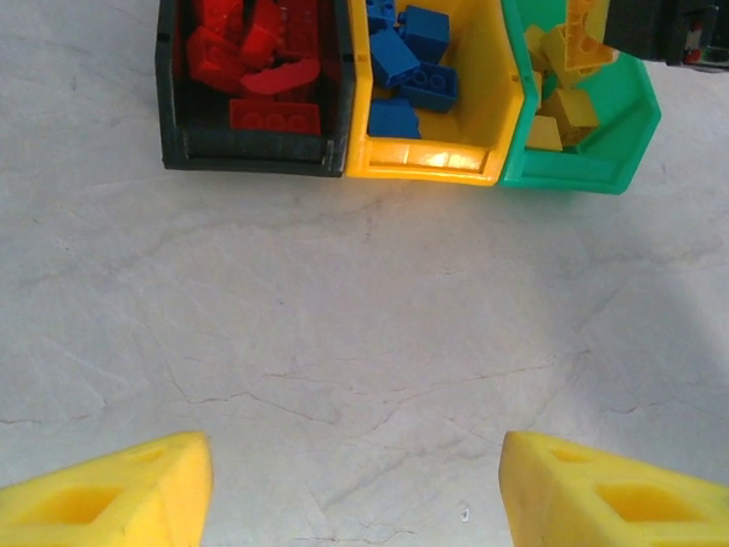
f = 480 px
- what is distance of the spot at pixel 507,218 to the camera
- about 39.8 centimetres
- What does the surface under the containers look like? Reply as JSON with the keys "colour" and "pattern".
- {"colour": "light grey", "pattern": "marble-like veins"}
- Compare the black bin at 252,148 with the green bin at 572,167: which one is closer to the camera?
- the black bin
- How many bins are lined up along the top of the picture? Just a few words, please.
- Three bins
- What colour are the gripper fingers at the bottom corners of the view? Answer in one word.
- Yellow
